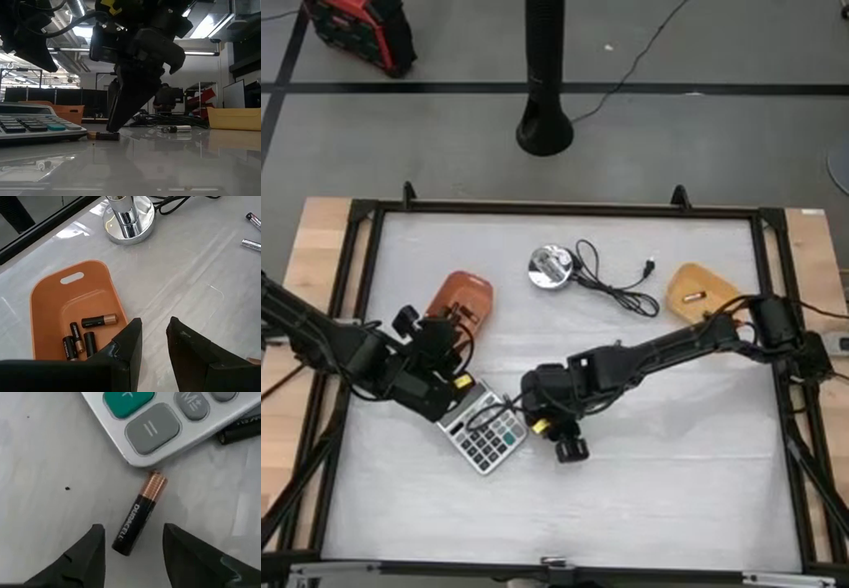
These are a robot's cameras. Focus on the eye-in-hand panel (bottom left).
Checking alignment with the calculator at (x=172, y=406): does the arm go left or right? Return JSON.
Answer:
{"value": "right"}
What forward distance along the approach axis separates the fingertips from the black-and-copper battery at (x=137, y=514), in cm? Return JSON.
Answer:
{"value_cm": 0.9}
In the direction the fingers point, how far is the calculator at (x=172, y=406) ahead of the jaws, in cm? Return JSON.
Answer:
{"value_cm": 2.1}
